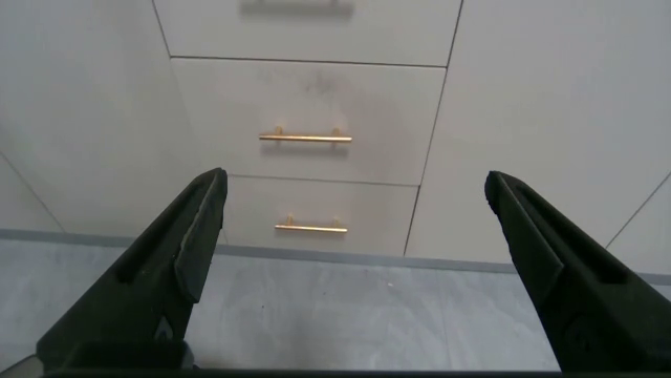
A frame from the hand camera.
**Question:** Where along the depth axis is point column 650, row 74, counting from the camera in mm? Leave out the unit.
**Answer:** 461

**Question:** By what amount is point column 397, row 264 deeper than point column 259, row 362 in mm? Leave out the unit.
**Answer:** 131

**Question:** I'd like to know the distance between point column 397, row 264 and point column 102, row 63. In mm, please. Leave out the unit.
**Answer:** 713

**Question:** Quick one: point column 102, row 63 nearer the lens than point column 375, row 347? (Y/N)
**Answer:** Y

